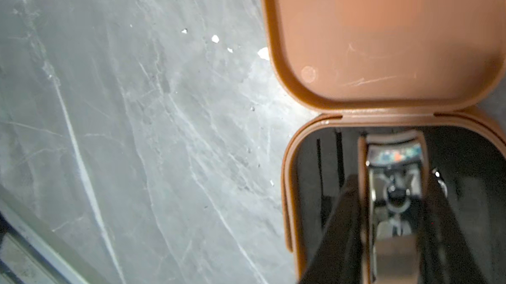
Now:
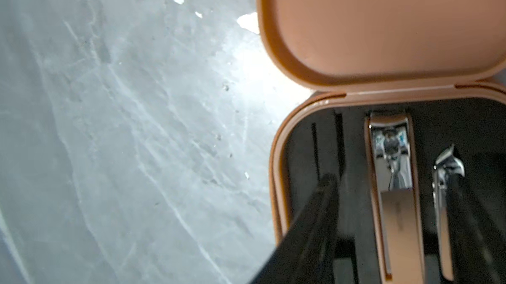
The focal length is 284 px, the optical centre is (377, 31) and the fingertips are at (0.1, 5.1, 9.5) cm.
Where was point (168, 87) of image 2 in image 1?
[210, 109]
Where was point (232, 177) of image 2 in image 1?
[261, 184]
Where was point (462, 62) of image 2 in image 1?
[442, 92]
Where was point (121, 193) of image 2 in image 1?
[180, 197]
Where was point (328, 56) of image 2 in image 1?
[327, 78]
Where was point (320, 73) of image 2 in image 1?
[321, 93]
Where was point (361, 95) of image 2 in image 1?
[355, 117]
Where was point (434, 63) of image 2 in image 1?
[417, 92]
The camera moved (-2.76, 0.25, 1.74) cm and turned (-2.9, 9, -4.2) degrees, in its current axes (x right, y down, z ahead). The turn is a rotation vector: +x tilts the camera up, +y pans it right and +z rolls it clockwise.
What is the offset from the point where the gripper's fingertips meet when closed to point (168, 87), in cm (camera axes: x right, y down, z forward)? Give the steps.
Match in image 1: (210, 109)
Lens distortion: small
With the camera's turn undone = (210, 109) rotated by (2.9, -9, 4.2) degrees = (140, 86)
Disparity in x = 140 - 168 = -28 px
Pixels from centre = 140 - 377 = -237 px
Depth = (focal length · move right - pixels from centre · move ahead) / disparity = (284 · (-2.76) - (-237) · 1.74) / (-28) = (-783.84 - (-412.38)) / (-28) = -371.46 / (-28) = 13.3 cm
Right of the camera = (x - centre x) · depth / focal length = (168 - 377) · 13.3 / 284 = -9.8 cm
Down from the camera = (y - centre y) · depth / focal length = (87 - 31) · 13.3 / 284 = 2.6 cm
Offset = (right, down, depth) - fingertips = (-9.8, 2.6, 13.3) - (0.1, 5.1, 9.5) = (-9.9, -2.5, 3.8) cm
Is that point where the fingertips would close? no
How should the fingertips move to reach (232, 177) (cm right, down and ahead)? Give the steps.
Match in image 1: (261, 184)
Lens distortion: small
With the camera's turn undone = (261, 184) rotated by (2.9, -9, 4.2) degrees = (197, 167)
Disparity in x = 197 - 232 = -35 px
Pixels from centre = 197 - 377 = -180 px
Depth = (focal length · move right - pixels from centre · move ahead) / disparity = (284 · (-2.76) - (-180) · 1.74) / (-35) = (-783.84 - (-313.2)) / (-35) = -470.64 / (-35) = 13.4 cm
Right of the camera ≈ -6.8 cm
Down from the camera ≈ 6.5 cm
Offset = (right, down, depth) - fingertips = (-6.8, 6.5, 13.4) - (0.1, 5.1, 9.5) = (-6.9, 1.4, 3.9) cm
Is that point where the fingertips would close? no
